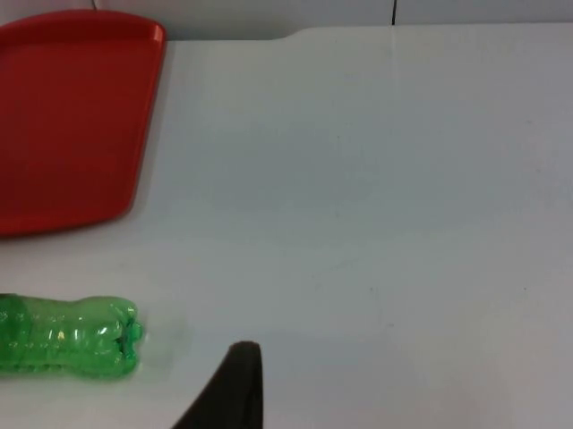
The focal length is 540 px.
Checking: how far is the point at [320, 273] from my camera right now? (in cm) About 47.1 centimeters.
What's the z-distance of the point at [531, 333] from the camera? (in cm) About 42.5 centimeters.
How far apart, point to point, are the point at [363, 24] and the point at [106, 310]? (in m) About 0.513 meters.
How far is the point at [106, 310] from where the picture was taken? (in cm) About 40.5 centimeters.
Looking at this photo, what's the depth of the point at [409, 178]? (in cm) About 54.0 centimeters.
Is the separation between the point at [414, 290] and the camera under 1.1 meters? Yes.
